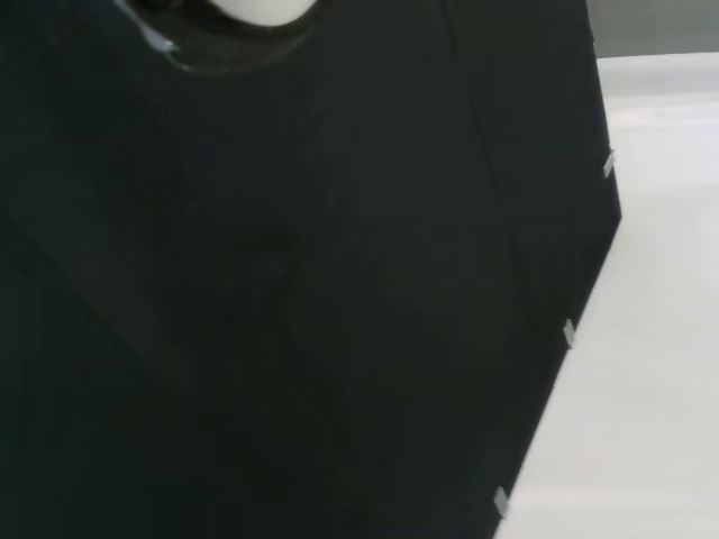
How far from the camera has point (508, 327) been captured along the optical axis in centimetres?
79.4

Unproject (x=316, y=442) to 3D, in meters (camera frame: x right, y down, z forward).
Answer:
(-0.035, 0.131, 0.520)

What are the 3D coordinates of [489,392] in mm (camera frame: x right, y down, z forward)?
(141, 136, 765)

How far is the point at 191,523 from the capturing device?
42.6 centimetres

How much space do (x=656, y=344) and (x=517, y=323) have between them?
9.75 inches

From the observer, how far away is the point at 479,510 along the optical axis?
0.77m

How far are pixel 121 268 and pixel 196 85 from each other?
0.12 meters

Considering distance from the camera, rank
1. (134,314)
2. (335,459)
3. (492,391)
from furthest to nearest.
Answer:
(492,391), (335,459), (134,314)

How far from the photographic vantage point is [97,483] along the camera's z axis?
0.37m

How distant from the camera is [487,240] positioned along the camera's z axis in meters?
0.73

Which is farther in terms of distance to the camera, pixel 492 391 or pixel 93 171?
pixel 492 391

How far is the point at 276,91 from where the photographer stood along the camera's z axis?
0.45 meters

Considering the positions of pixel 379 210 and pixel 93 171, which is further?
pixel 379 210

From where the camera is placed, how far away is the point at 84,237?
0.35 m

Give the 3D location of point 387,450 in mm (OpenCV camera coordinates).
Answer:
(21, 158, 601)

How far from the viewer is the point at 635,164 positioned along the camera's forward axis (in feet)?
3.96

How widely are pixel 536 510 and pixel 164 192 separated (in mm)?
612

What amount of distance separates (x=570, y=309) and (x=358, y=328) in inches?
19.73

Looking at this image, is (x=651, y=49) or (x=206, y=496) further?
(x=651, y=49)

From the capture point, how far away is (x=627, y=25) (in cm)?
143.9

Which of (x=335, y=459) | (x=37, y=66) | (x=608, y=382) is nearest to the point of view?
(x=37, y=66)

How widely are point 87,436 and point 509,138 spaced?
0.55 meters

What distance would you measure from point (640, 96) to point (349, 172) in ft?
3.37
